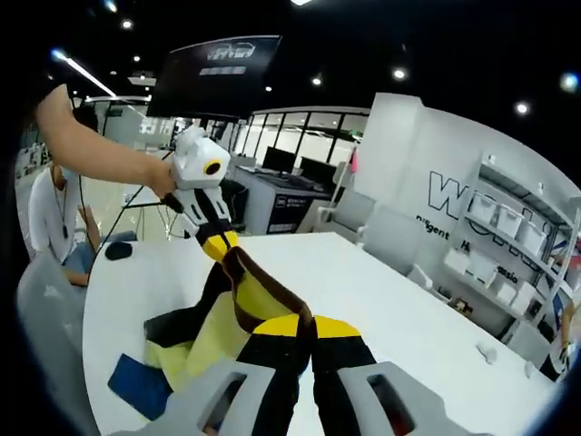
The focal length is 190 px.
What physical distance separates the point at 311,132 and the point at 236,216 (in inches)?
112.88

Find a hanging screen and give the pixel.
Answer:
(213, 64)

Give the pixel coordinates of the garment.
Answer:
(204, 327)

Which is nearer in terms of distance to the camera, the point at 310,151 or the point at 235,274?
the point at 235,274

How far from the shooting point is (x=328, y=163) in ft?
12.522

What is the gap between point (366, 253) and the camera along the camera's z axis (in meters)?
1.001

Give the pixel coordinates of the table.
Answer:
(363, 291)

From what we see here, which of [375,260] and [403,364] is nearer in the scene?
[403,364]

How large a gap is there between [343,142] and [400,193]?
70.73 inches

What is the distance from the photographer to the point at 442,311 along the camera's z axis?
61.5 centimetres

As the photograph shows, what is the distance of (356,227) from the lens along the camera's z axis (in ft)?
7.897

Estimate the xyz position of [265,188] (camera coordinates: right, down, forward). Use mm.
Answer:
(-447, -480, 2326)

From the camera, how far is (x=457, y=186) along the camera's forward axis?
1791 mm

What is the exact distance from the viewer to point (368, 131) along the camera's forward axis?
2.437 meters

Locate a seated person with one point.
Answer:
(50, 218)

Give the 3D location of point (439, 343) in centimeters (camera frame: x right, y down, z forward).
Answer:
(46.0, 38.8, 42.3)

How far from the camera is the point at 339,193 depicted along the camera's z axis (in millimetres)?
2727

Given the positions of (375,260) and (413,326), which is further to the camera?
(375,260)

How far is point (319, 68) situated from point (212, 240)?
3797 millimetres

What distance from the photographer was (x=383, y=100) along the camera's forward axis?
2.207 meters

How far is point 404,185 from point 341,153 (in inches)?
65.10
